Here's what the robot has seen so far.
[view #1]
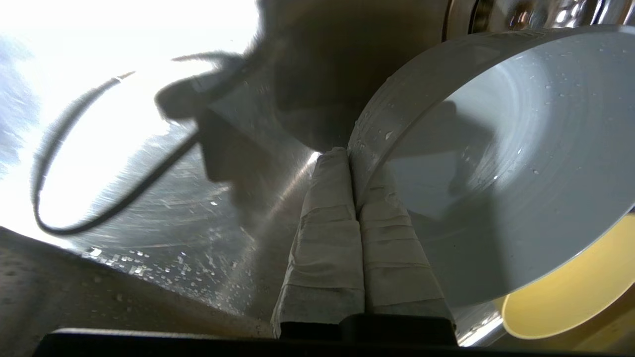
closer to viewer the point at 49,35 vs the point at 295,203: point at 49,35
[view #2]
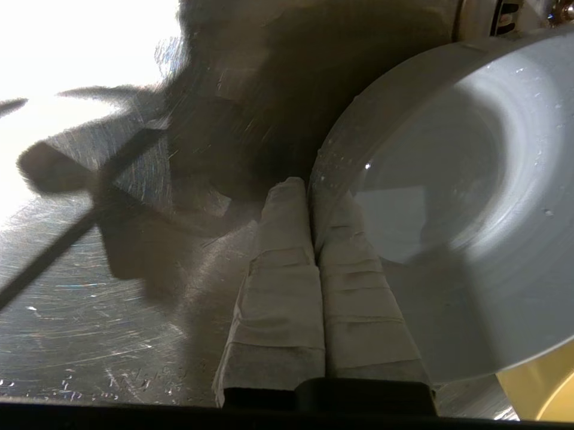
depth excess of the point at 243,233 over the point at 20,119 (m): 0.044
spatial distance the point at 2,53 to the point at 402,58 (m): 0.126
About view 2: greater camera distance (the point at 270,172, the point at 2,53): point at 270,172
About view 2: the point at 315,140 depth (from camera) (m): 0.145
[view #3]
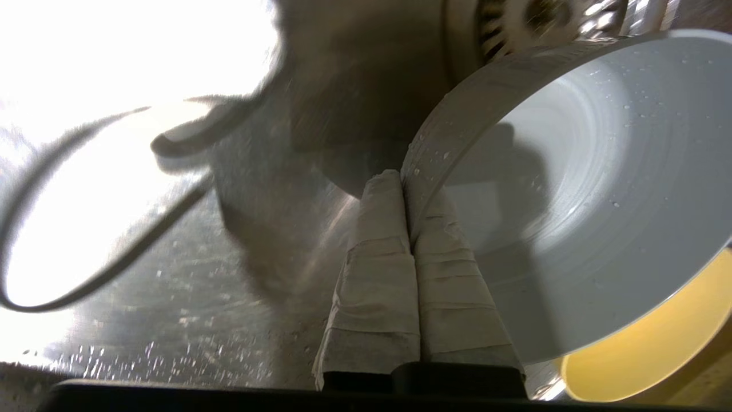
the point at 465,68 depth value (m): 0.193
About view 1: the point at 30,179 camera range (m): 0.159
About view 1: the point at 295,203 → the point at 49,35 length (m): 0.149
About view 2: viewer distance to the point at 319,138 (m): 0.145
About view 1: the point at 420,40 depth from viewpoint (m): 0.184
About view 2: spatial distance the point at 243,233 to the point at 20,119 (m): 0.084
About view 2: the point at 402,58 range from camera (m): 0.139
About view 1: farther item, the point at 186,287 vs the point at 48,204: point at 186,287
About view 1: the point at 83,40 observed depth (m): 0.143
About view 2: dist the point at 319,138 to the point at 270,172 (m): 0.022
